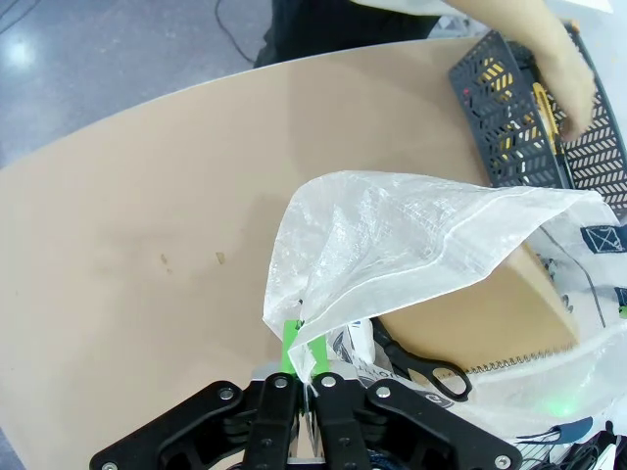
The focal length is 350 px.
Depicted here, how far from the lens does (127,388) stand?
0.327 m

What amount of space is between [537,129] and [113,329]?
51.6cm

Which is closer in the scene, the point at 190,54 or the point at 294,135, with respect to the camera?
the point at 294,135

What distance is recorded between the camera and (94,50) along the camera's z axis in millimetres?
1042

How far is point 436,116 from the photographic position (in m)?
0.440

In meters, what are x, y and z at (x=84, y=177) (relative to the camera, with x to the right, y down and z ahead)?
(-0.259, -0.083, 0.323)

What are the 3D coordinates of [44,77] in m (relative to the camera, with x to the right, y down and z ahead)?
(-1.105, -0.704, 0.979)

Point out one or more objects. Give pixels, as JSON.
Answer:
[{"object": "brown spiral notebook", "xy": [490, 324]}]

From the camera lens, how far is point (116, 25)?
3.491ft

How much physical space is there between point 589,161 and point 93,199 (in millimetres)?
696

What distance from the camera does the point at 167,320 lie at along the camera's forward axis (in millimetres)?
343

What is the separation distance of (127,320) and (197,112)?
240mm

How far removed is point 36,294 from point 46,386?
0.351 feet

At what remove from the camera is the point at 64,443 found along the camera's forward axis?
0.978 feet

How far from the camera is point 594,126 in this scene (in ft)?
1.357

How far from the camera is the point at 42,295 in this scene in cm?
30.6

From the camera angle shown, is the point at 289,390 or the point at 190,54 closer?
the point at 289,390

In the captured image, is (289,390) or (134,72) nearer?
(289,390)
